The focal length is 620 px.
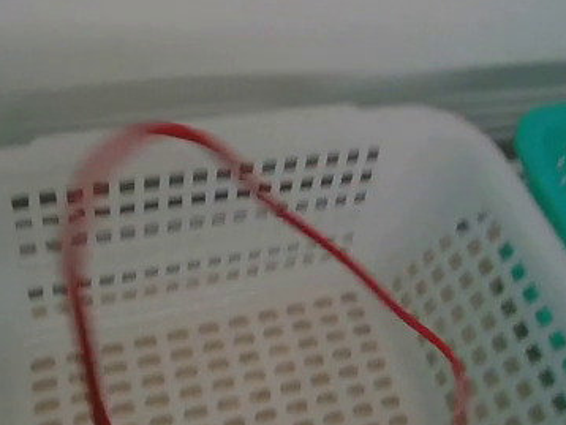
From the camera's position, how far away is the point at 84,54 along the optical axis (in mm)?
304

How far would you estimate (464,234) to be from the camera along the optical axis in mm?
296

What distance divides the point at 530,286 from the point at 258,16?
18.3 cm

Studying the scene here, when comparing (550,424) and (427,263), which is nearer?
(550,424)

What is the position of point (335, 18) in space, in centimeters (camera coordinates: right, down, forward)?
(2.9, -10.6, 32.8)

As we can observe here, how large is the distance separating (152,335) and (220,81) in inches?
5.64

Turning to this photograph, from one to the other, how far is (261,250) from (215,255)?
0.024 meters

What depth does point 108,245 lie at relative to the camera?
27.4 centimetres

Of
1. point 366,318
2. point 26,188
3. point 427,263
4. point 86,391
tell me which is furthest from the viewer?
point 366,318

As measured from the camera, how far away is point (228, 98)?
36.4 centimetres

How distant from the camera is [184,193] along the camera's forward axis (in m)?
0.269

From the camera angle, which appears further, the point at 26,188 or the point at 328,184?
the point at 328,184

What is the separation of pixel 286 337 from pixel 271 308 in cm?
1.7

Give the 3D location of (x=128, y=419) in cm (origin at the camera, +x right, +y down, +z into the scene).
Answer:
(-6.9, 9.2, 28.5)

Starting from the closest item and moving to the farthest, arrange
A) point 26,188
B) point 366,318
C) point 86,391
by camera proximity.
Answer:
point 26,188 < point 86,391 < point 366,318

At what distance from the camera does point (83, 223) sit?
0.853 ft

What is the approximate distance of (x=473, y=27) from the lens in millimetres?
368

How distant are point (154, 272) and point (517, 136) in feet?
0.616

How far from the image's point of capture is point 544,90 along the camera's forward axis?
17.82 inches

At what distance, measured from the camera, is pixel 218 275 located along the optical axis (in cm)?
31.5

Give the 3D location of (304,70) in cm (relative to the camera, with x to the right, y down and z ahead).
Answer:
(1.3, -8.4, 35.8)

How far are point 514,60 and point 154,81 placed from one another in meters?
0.241

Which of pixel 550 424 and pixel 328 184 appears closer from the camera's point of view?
pixel 550 424
